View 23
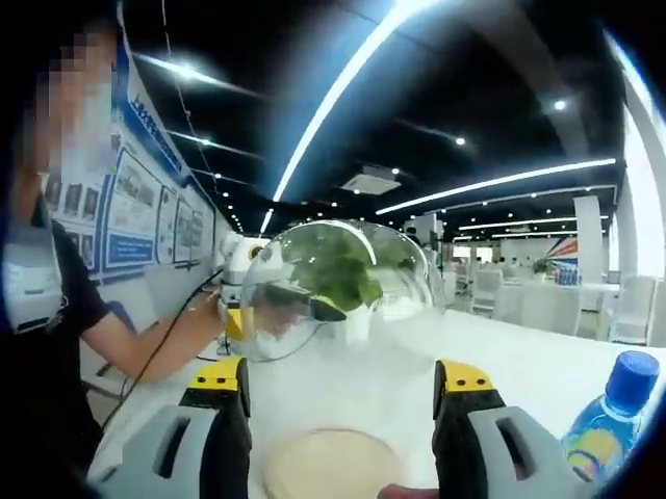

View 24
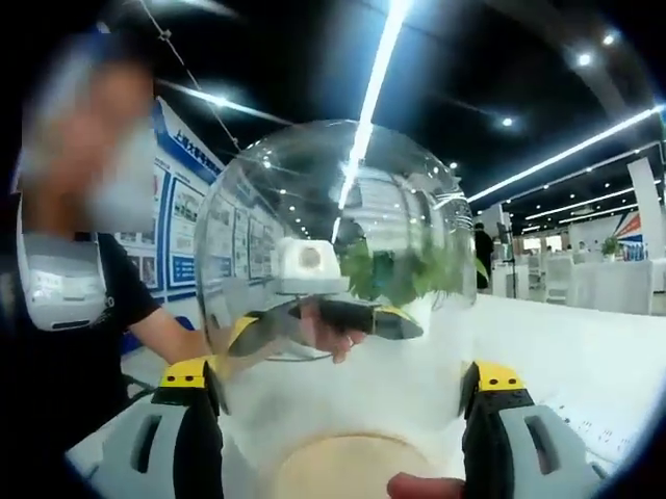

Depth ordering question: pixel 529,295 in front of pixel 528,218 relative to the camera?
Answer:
Yes.
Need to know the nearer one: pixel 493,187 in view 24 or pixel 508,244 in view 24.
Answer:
pixel 508,244 in view 24
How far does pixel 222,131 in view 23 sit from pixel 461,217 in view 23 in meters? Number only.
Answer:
5.17
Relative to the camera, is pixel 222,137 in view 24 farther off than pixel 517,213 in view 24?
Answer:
No.
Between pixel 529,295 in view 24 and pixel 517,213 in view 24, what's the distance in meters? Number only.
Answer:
2.10
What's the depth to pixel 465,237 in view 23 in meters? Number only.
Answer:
4.49
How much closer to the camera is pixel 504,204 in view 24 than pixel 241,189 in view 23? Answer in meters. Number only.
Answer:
0.83
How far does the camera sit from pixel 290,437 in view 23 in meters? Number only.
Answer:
0.21
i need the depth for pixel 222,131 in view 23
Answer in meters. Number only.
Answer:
2.63
